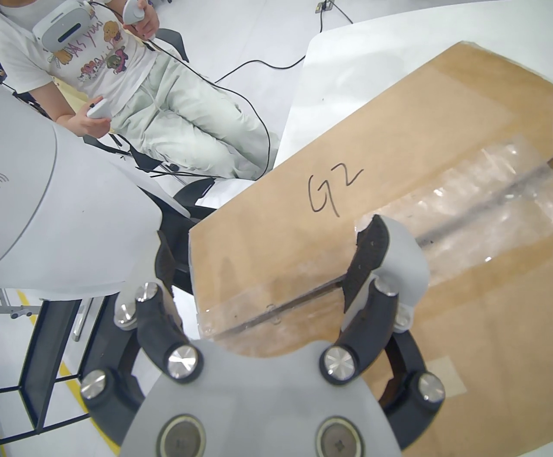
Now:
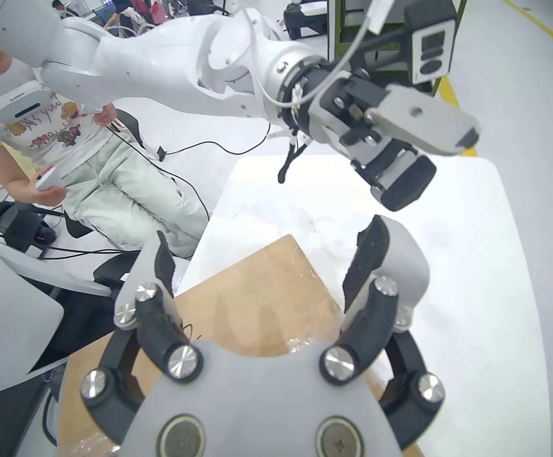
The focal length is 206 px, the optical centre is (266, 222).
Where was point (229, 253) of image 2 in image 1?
hidden
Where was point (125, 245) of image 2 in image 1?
[194, 170]
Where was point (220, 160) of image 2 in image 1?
[268, 78]
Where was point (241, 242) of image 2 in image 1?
hidden
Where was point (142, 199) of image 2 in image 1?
[202, 119]
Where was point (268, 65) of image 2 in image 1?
out of view
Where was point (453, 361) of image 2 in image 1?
out of view
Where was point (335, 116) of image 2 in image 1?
out of view
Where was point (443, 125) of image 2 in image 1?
out of view
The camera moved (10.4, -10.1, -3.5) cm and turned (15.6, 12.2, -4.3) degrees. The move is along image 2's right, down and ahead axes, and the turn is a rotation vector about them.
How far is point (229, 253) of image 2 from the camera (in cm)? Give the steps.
Same point in image 1: hidden, so can't triangulate
Depth by eye ≈ 43.3 cm
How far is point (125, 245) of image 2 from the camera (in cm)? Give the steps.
Same point in image 1: (194, 170)
Lens distortion: small
Without the rotation = (194, 170) rotated by (-15.6, -12.2, 4.3) degrees = (146, 218)
Parallax in y = 218 − 245 = -27 px
Pixels from centre = 218 − 222 = -4 px
Depth = (focal length × move down − pixels from centre × move ahead) ÷ parallax = (206 × (-10.1) − (-4) × (-3.5)) ÷ (-27) = (-2080.6 − 14) ÷ (-27) = -2094.6 ÷ (-27) = 77.6 cm
